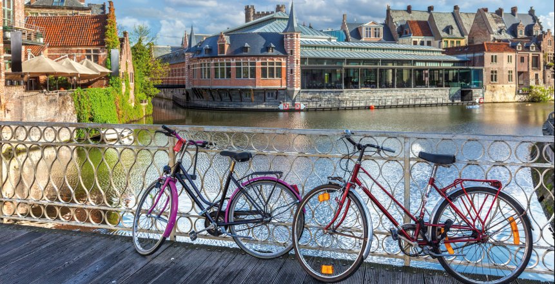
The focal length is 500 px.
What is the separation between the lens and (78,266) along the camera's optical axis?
3.76 metres

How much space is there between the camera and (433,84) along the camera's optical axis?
54875 mm

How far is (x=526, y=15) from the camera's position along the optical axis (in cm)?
7150

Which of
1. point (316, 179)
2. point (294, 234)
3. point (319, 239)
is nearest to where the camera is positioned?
point (294, 234)

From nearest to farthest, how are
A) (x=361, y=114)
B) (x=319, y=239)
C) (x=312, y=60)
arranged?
(x=319, y=239), (x=361, y=114), (x=312, y=60)

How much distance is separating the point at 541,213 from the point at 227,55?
37728 mm

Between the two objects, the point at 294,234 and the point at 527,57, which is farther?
the point at 527,57

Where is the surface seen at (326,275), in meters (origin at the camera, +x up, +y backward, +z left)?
(-0.91, -3.38, -0.33)

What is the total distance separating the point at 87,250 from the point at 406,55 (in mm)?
52309

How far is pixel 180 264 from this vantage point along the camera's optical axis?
379cm

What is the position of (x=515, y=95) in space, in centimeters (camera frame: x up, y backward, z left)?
(560, -5978, -2852)

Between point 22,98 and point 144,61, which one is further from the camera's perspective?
point 144,61

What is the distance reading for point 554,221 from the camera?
2.39m

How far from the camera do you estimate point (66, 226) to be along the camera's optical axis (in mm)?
9648

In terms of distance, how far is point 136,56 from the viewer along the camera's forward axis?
41031 millimetres

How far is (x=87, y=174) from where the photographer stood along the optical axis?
49.9 feet

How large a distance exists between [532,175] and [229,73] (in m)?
34.5

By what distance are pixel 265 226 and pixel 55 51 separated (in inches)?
1174

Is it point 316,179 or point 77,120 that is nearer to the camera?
point 316,179

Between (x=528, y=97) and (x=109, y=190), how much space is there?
5900 cm

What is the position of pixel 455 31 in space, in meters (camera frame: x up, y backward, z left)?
(15.16, -68.75, -24.53)

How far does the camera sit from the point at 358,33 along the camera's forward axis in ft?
216

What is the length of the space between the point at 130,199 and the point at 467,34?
219 feet
